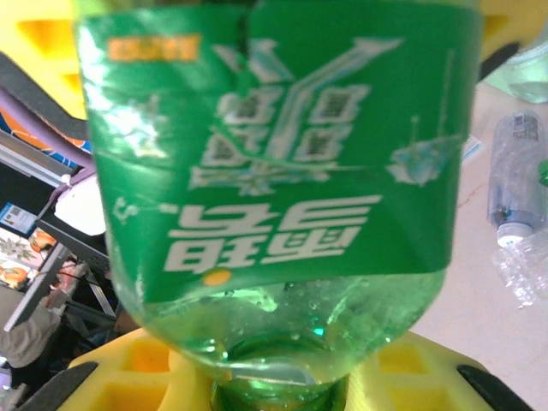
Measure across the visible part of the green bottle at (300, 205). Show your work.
True size ≈ 5.6 cm
Opposite edges: (104, 205), (455, 205)
Size in pixels = 455 - 104 = 351 px
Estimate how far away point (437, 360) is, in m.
0.065
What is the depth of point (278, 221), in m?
0.051
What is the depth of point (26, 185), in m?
0.743
